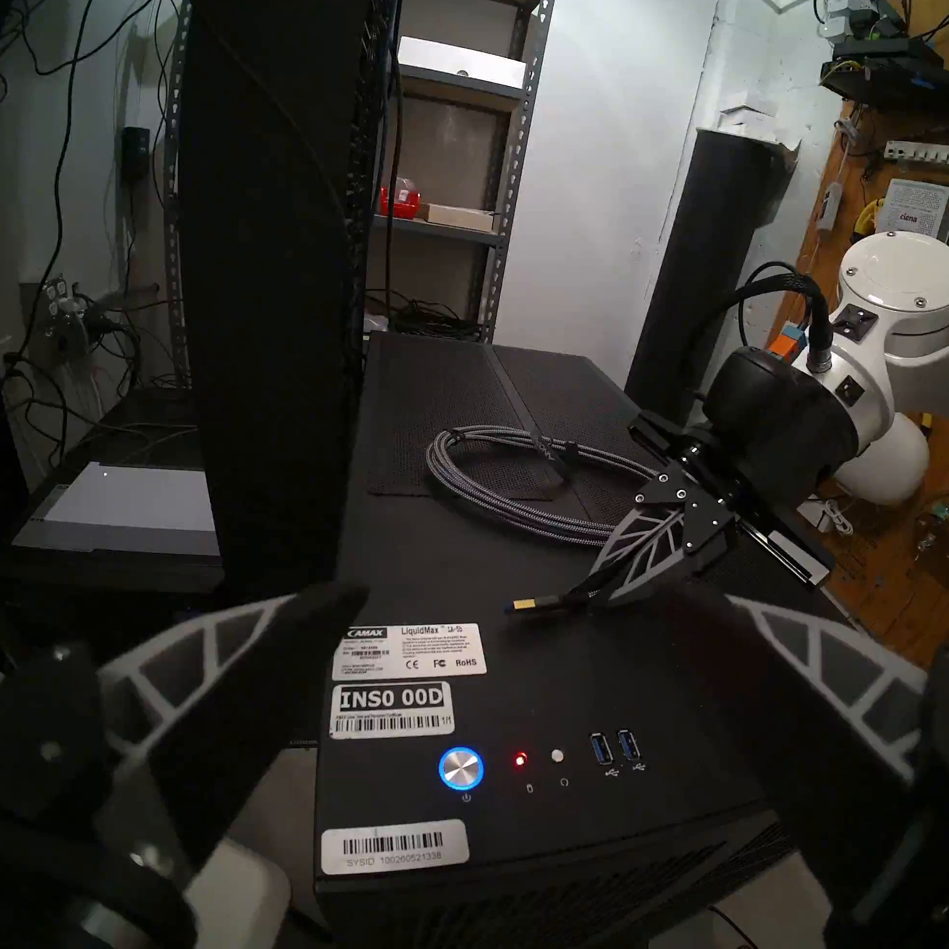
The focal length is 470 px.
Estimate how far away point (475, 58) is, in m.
1.10
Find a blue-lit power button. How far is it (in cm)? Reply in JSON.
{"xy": [459, 763], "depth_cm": 17.9}
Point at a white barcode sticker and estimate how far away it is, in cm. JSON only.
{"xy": [403, 709], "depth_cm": 19.4}
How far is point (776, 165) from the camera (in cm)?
137.3
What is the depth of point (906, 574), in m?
0.96
